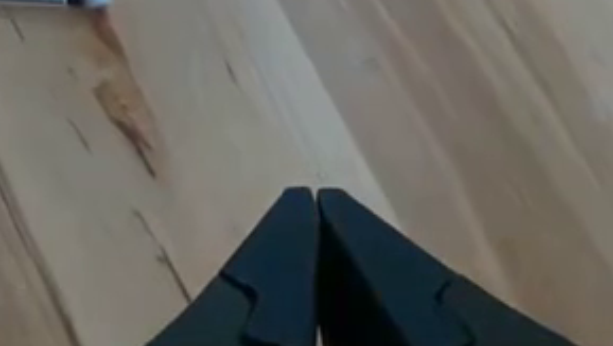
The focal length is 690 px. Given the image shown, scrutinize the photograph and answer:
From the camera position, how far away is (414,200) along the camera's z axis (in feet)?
0.549

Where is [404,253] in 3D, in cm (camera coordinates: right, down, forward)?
(1.1, 0.9, 8.2)

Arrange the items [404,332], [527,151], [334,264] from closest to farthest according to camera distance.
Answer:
[404,332] → [334,264] → [527,151]

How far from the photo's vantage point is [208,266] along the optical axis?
0.177 metres

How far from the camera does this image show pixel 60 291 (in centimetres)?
18.5

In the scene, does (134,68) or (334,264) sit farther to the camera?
(134,68)

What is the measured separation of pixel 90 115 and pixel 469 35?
0.336 feet

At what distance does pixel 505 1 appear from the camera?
16.4 centimetres

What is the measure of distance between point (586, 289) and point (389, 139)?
0.054 m

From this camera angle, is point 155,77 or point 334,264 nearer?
point 334,264

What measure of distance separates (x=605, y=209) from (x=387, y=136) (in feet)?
0.166

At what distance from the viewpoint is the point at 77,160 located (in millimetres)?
186

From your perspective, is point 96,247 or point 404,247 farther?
point 96,247

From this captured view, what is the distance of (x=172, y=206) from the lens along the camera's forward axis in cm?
18.0

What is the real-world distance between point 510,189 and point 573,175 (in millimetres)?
14

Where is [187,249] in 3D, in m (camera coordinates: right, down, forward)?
(-0.031, 0.019, 0.178)

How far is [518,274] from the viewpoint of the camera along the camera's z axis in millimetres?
162

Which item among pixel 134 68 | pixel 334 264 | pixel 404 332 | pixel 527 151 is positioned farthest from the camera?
pixel 134 68

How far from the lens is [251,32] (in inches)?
6.97

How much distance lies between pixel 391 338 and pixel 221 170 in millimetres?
113

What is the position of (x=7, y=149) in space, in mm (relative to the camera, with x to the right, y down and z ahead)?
(-85, -7, 190)

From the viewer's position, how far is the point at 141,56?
183 mm

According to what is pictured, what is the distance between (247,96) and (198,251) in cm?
4.2
